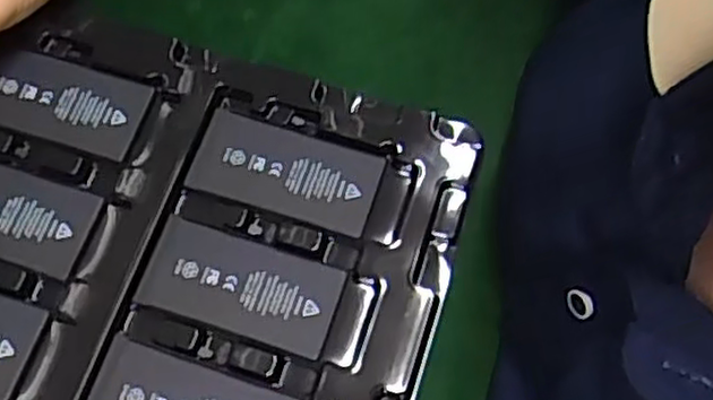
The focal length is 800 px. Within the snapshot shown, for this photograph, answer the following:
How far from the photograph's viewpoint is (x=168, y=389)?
1.130 ft

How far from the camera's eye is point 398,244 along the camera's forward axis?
369 mm

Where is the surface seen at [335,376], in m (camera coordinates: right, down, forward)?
(-0.009, 0.077, 0.349)

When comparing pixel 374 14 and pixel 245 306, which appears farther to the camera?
pixel 374 14

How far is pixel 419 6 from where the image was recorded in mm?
430

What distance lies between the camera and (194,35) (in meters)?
0.42

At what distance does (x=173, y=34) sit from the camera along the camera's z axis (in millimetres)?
419

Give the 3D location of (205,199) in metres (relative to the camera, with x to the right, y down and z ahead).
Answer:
(-0.071, 0.000, 0.376)

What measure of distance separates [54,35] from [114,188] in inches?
3.48

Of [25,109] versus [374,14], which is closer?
[25,109]

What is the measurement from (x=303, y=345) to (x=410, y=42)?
17.3 cm

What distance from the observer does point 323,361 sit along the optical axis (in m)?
0.35

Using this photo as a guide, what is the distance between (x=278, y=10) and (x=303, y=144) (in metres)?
0.09

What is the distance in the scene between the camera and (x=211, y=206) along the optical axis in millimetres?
375

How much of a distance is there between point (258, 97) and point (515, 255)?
0.15 metres

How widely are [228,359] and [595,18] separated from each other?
20.7 cm

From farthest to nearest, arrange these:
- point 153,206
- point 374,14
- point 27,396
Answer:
point 374,14
point 153,206
point 27,396

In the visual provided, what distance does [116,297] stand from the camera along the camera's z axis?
14.21 inches

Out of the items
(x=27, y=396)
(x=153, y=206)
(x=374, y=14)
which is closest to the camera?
(x=27, y=396)

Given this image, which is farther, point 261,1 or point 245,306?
point 261,1

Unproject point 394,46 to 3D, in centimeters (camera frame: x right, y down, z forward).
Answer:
(2.0, -8.2, 42.7)

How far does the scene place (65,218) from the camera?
371mm

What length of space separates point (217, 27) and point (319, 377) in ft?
0.64
